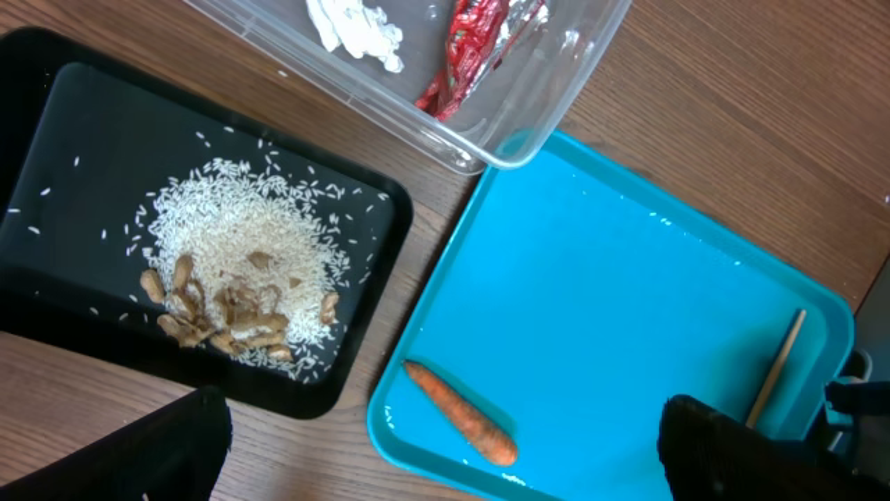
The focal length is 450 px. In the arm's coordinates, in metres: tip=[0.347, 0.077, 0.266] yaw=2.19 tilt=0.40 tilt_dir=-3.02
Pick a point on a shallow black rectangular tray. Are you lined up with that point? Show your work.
Shallow black rectangular tray: at (91, 112)
Where the gripper would land: (377, 256)
Gap right in the picture ≈ -0.197 m
Gap up in the picture ≈ 0.104 m
Picture right, in the arm's axes = (cos(yaw), sin(yaw)) = (cos(2.19), sin(2.19)) = (-0.580, 0.814)
Picture up, in the arm's axes = (-sin(yaw), cos(yaw)) = (-0.814, -0.580)
Move = gap right × picture right + gap up × picture up = -0.197 × (-0.580, 0.814) + 0.104 × (-0.814, -0.580) = (0.030, -0.221) m
Target = tip + move = (0.347, 0.077) + (0.030, -0.221) = (0.377, -0.144) m
Length of the move = √(0.030² + (-0.221)²) = 0.223 m
Lined up (within 0.02 m)? 0.223 ≥ 0.02, so no
